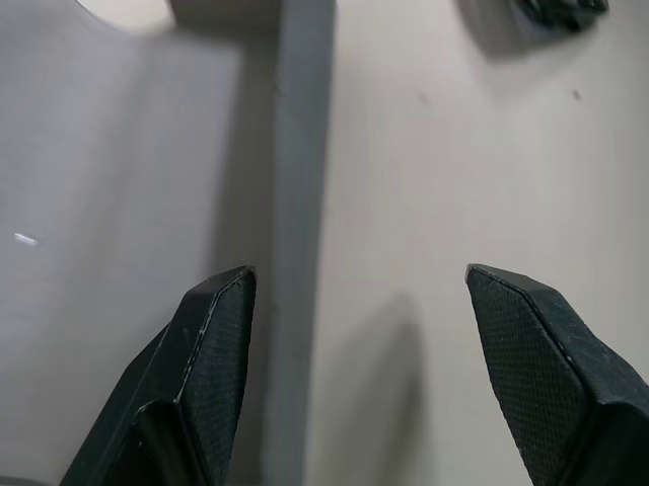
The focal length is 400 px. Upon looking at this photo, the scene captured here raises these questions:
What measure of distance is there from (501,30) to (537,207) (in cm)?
8.0

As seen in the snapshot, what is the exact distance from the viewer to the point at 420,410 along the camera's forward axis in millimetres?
102

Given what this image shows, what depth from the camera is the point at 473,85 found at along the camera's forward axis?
5.77 inches

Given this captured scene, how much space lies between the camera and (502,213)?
0.126m

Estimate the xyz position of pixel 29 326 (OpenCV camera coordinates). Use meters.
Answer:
(-0.075, 0.021, 0.101)

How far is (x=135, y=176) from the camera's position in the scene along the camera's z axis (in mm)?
121

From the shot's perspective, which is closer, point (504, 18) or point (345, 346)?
point (345, 346)

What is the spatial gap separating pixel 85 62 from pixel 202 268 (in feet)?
0.292

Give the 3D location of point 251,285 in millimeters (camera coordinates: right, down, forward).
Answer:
(-18, 10, 103)

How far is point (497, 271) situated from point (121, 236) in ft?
0.332

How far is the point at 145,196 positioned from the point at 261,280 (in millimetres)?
45

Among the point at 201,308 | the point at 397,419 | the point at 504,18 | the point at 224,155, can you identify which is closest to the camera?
the point at 201,308

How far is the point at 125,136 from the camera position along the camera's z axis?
0.413ft

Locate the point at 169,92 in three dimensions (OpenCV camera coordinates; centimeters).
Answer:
(-5.1, -5.1, 13.3)

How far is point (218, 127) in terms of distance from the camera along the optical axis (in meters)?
0.128

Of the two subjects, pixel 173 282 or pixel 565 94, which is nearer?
pixel 173 282

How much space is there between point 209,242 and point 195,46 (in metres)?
0.077

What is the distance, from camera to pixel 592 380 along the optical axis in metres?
0.059

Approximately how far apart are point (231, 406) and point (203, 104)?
9.7 cm

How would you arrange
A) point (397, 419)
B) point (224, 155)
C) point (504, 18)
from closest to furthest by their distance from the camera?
point (397, 419) → point (224, 155) → point (504, 18)

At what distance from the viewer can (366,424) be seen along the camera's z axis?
100 mm

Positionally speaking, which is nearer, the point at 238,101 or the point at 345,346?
the point at 345,346

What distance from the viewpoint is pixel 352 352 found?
0.106 metres
